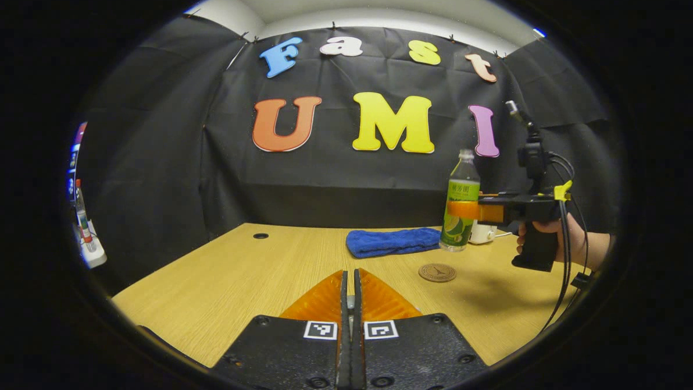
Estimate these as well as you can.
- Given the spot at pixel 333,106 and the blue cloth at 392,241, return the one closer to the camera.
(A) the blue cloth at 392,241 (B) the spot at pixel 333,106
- A
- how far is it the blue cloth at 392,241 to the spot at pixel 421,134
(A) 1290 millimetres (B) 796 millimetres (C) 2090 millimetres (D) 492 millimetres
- D
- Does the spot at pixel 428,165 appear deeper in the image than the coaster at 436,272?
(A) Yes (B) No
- A
